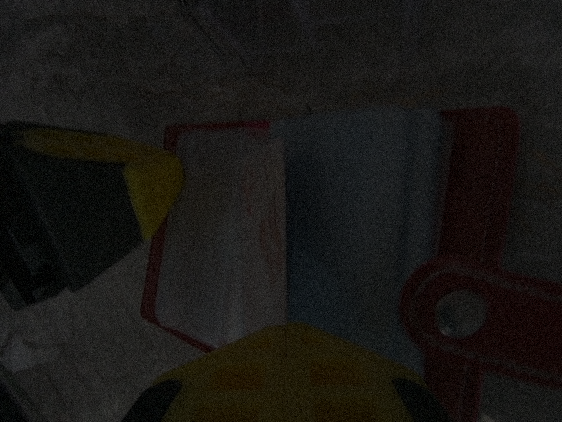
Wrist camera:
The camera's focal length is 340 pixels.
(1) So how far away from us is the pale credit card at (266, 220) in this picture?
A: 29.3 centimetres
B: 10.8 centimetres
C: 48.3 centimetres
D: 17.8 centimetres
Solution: B: 10.8 centimetres
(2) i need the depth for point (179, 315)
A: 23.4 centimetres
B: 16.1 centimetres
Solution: B: 16.1 centimetres
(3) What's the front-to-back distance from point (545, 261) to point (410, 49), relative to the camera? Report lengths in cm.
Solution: 2.0 centimetres
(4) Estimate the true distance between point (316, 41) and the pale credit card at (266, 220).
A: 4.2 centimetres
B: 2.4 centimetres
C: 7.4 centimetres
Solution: C: 7.4 centimetres
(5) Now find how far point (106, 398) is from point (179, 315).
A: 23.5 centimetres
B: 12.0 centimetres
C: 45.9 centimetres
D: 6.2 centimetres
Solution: B: 12.0 centimetres
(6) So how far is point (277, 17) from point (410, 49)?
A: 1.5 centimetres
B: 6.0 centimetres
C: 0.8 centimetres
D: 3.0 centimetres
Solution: B: 6.0 centimetres
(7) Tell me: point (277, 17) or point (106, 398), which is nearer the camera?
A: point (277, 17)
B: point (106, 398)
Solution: A: point (277, 17)
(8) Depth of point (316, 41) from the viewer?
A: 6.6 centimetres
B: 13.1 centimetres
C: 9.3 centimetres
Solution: B: 13.1 centimetres
